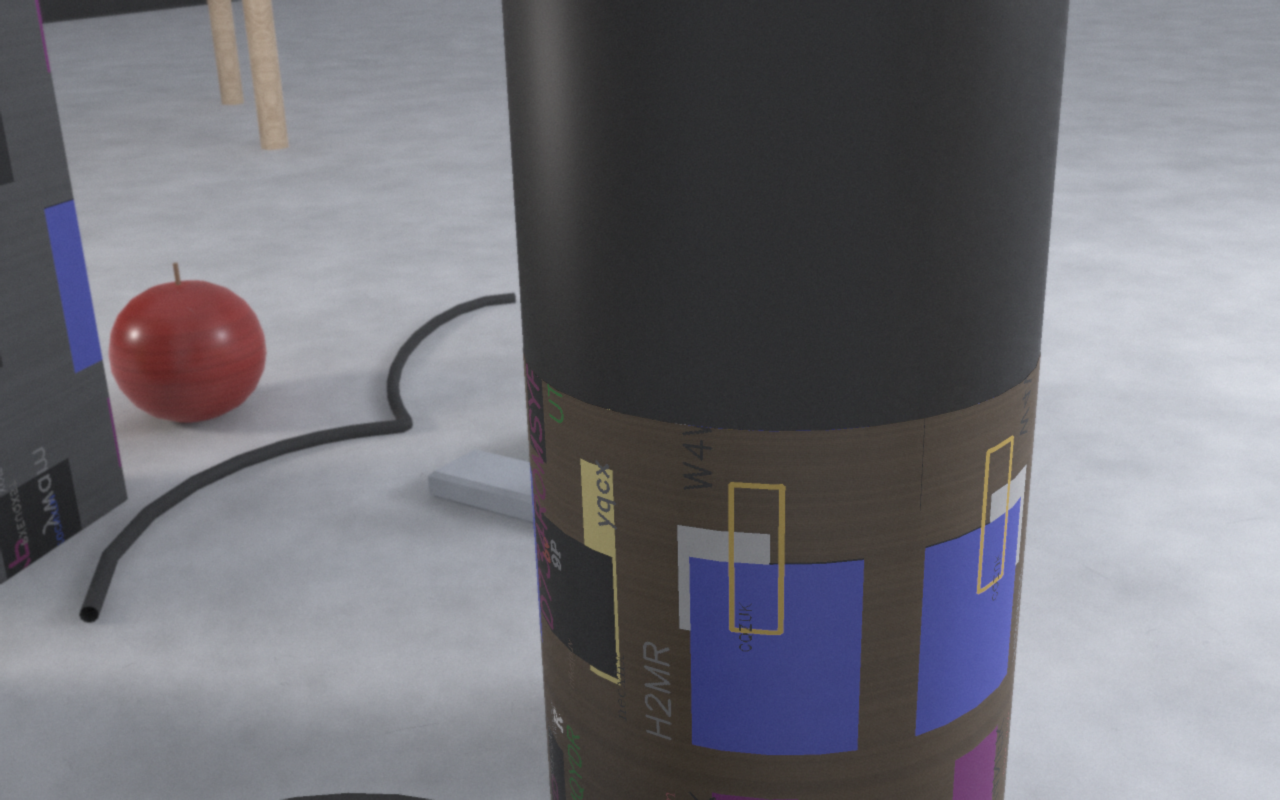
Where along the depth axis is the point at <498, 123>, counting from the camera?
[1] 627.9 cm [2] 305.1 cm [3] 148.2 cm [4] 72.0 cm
[3]
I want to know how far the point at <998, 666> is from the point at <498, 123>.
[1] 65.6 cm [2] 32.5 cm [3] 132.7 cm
[3]
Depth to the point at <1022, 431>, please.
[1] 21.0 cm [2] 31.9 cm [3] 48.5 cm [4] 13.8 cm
[1]
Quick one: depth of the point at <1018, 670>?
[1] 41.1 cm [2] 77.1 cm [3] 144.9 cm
[1]
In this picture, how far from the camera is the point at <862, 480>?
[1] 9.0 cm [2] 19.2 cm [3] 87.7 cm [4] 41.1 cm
[2]
